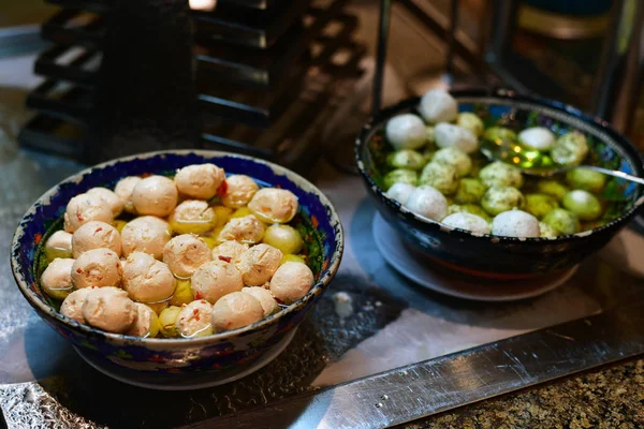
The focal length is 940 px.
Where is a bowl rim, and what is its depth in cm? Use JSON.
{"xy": [196, 339], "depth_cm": 66.5}
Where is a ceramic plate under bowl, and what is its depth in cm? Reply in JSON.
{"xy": [452, 282], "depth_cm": 85.3}
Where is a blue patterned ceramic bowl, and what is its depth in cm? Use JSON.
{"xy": [178, 350], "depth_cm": 67.2}
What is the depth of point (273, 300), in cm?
72.1
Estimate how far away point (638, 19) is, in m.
0.962
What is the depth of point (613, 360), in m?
0.789
